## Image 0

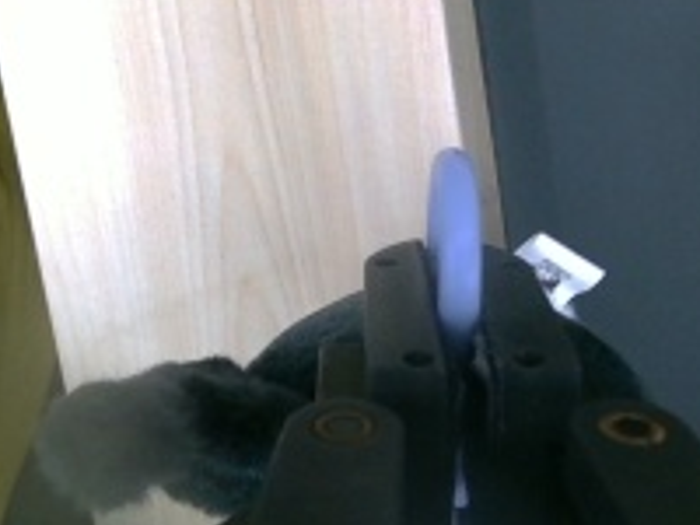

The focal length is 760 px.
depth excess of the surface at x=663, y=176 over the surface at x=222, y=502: 13.4 cm.
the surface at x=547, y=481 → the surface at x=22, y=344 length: 30.1 cm.
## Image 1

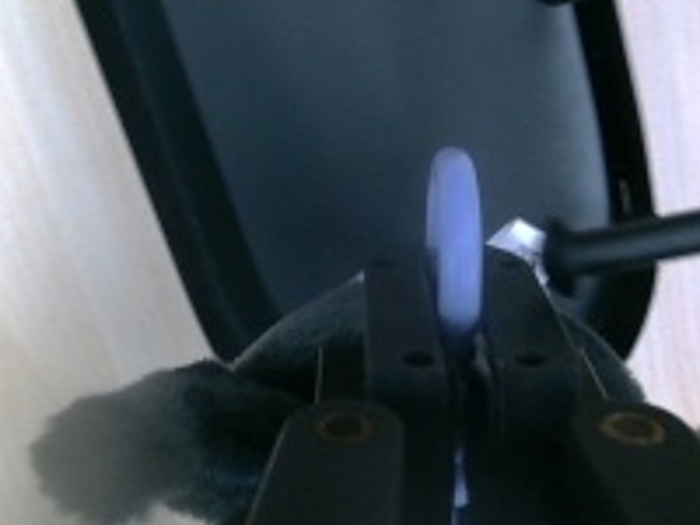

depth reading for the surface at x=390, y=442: 6.8 cm.
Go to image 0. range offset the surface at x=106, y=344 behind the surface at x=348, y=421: 19.0 cm.
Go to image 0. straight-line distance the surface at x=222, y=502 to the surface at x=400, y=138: 16.2 cm.
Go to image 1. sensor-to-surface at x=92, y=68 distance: 26.0 cm.
